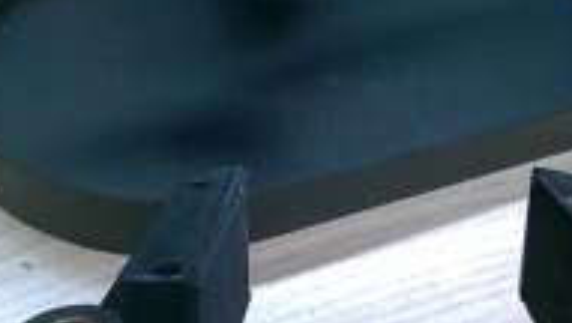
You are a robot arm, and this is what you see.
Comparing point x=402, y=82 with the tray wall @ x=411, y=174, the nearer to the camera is the tray wall @ x=411, y=174.
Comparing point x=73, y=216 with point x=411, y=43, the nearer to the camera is point x=73, y=216.
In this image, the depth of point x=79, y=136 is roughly 220 millimeters.
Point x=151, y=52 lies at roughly 249 millimeters from the camera.
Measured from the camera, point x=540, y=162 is 241 millimeters away.
